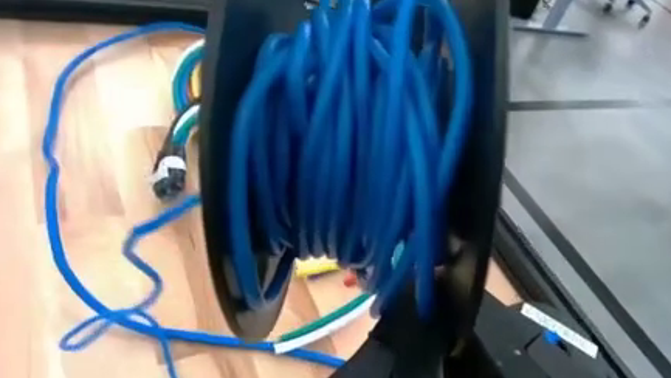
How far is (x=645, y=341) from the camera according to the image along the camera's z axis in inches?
55.70

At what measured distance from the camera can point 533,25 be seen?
303.3cm

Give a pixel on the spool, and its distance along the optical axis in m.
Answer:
[350, 137], 0.083 m

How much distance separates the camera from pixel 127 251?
29.2 centimetres

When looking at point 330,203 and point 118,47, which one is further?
point 118,47

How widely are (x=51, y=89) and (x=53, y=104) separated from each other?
2.2 centimetres

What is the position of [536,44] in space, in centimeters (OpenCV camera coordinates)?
(118.6, -85.4, 285.4)

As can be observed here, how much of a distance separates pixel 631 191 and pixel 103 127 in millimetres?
2152

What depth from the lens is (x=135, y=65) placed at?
0.419 metres

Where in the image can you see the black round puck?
(481, 121)

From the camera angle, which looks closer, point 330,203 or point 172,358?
point 330,203

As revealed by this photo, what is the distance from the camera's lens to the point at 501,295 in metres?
0.329

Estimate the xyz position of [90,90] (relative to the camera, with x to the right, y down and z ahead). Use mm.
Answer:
(-175, -71, 385)

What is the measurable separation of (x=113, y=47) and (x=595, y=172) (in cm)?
203.7

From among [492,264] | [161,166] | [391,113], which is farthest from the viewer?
[492,264]

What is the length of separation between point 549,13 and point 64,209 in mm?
3344

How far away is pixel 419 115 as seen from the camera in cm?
8.0

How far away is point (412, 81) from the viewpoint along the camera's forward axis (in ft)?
0.266

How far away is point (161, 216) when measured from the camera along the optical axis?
315 millimetres
